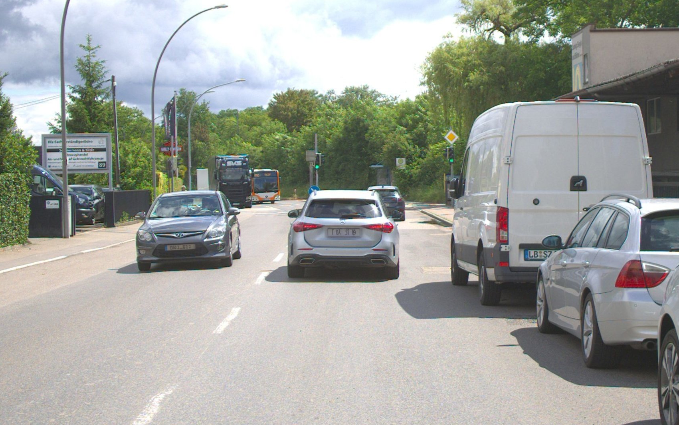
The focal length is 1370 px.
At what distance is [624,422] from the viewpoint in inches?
347

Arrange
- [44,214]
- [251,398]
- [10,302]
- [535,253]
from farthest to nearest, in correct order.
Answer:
[44,214] > [10,302] > [535,253] > [251,398]

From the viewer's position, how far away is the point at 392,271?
68.8 feet

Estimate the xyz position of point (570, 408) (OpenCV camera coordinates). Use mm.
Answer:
(1593, 1337, 9432)

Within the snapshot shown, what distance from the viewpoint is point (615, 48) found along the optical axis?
6212 cm

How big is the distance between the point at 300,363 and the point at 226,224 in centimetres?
1421

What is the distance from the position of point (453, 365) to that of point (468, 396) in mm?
1593

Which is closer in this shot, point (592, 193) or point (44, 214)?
point (592, 193)

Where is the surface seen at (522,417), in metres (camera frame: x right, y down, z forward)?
(1.21, 1.34, 9.02)

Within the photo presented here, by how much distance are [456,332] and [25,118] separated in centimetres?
2273

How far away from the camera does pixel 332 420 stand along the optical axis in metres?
8.90

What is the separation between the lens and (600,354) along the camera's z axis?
36.7 ft

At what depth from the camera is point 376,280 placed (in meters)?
21.6

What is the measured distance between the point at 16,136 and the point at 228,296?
20357 millimetres

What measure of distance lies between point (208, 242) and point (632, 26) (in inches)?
1617

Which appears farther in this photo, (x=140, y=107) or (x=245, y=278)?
(x=140, y=107)

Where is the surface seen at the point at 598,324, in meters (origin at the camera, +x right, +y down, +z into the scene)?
(2.18, 0.93, 11.51)

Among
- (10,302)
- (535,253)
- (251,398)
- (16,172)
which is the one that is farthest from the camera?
(16,172)

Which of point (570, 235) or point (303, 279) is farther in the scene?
point (303, 279)

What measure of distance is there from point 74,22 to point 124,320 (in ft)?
92.9

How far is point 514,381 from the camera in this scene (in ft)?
34.9

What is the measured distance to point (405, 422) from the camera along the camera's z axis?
873cm

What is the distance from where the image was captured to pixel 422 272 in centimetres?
2377
